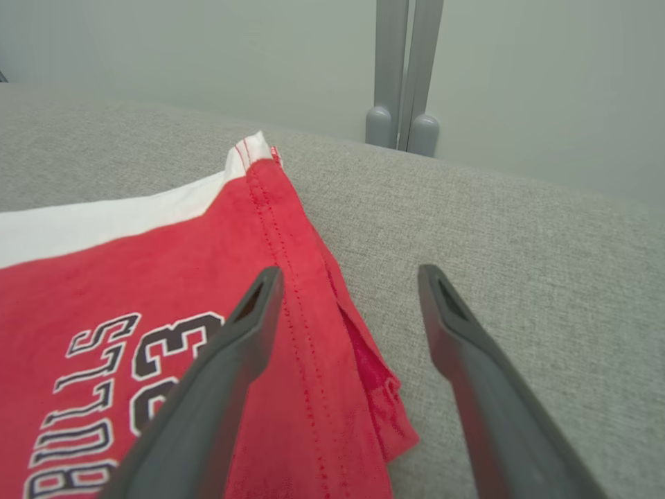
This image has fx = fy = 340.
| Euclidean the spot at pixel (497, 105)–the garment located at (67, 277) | 47.4 cm |
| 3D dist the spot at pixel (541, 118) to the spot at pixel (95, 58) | 77.9 cm |
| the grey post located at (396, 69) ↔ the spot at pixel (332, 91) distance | 10.2 cm |
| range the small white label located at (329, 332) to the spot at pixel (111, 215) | No small white label in view |
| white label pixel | Not in this picture |
